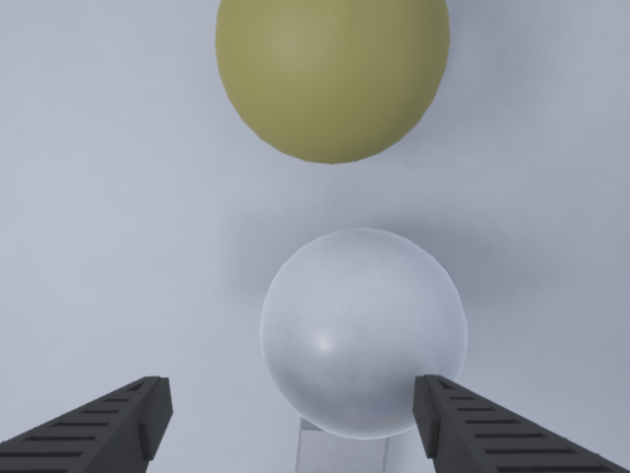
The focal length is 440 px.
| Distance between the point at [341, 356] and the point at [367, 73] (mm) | 70 millimeters |
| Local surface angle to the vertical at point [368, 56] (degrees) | 67° |
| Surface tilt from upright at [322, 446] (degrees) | 90° |
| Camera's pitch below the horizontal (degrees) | 80° |
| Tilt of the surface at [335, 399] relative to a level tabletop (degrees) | 23° |
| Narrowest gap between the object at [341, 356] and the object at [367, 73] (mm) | 21 millimeters |
